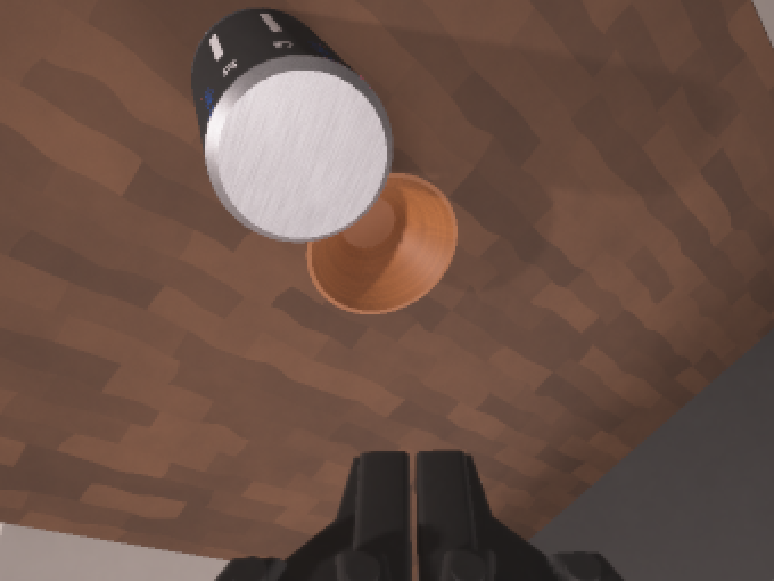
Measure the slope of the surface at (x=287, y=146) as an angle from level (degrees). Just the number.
0

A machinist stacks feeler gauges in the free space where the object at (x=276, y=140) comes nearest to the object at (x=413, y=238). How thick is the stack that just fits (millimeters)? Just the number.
18

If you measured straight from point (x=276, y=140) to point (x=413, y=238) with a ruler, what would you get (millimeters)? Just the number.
167

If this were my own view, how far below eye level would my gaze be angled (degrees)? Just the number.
53

